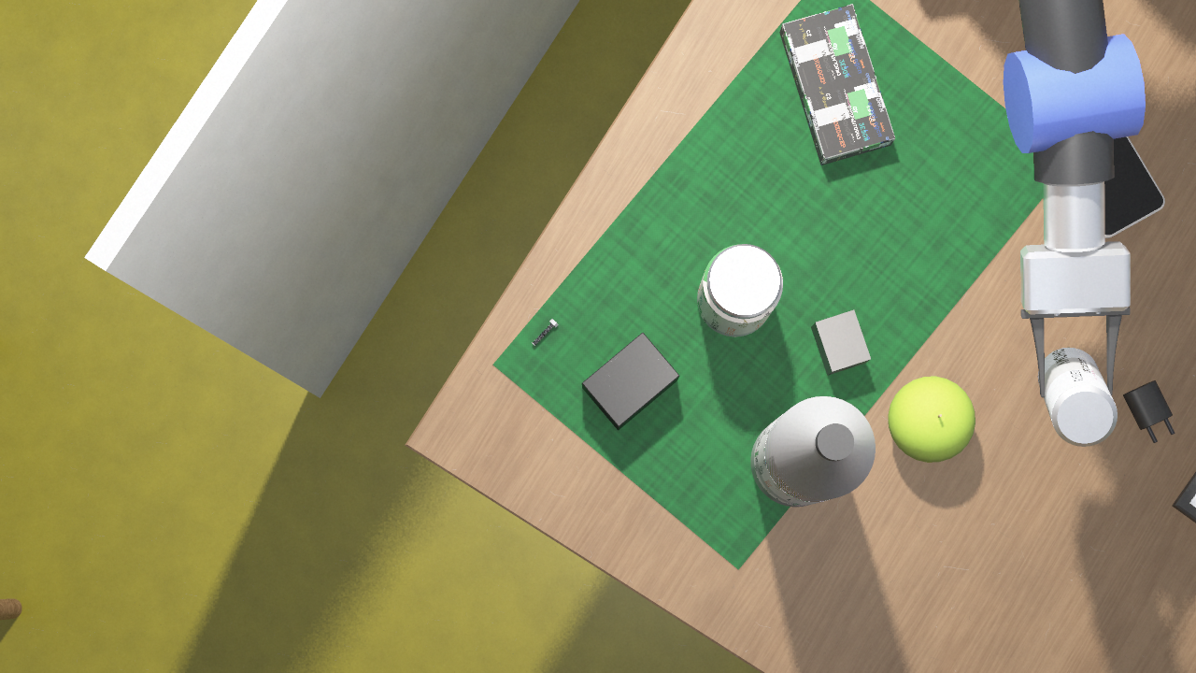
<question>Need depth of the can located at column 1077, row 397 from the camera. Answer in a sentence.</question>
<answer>Measured from the camera, the can located at column 1077, row 397 is 5.1 ft away.</answer>
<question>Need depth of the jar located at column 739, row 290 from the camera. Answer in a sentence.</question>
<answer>Measured from the camera, the jar located at column 739, row 290 is 5.7 ft away.</answer>
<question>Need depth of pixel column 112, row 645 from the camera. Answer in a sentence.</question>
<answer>Measured from the camera, pixel column 112, row 645 is 8.6 ft away.</answer>
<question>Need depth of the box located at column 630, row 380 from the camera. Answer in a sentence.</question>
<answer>Measured from the camera, the box located at column 630, row 380 is 5.9 ft away.</answer>
